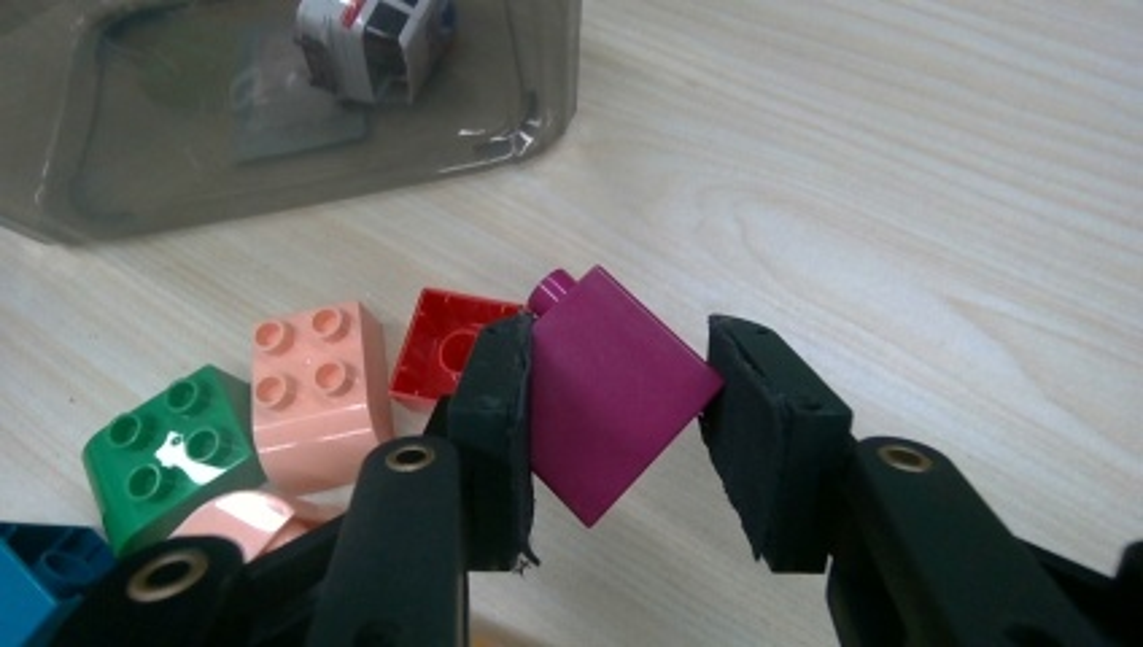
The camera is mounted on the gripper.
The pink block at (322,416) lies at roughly 15.5cm from the camera.
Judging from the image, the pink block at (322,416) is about 5.0cm long.
